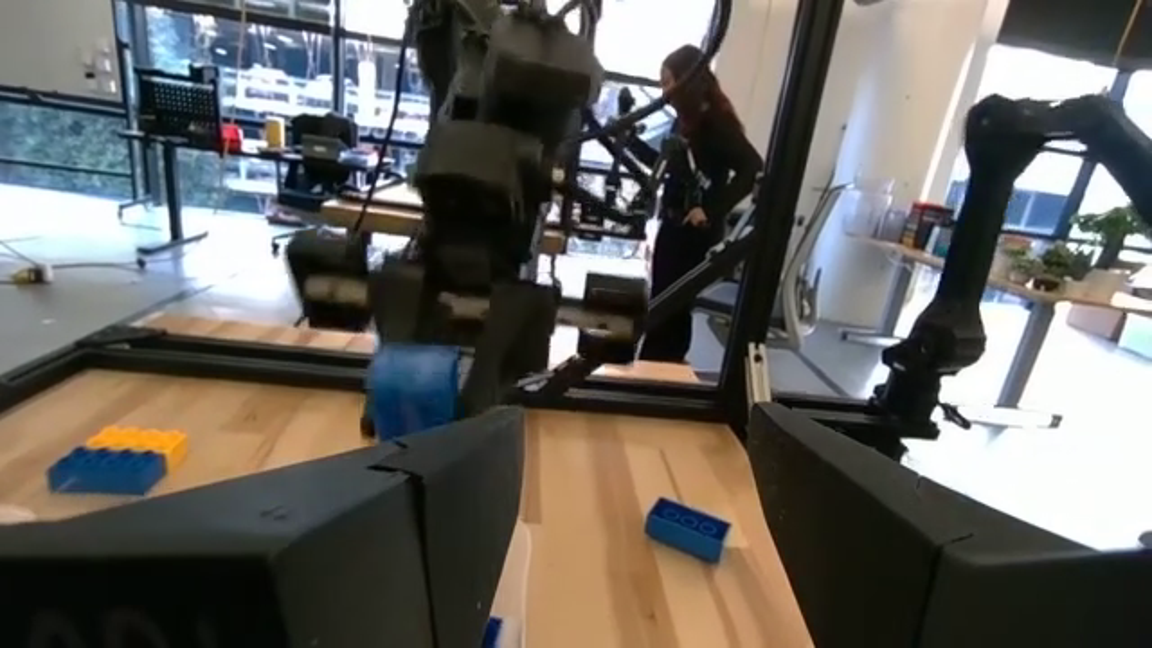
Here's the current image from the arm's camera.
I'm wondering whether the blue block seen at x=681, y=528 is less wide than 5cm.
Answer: yes
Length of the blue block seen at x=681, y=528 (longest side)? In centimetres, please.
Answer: about 6.5cm
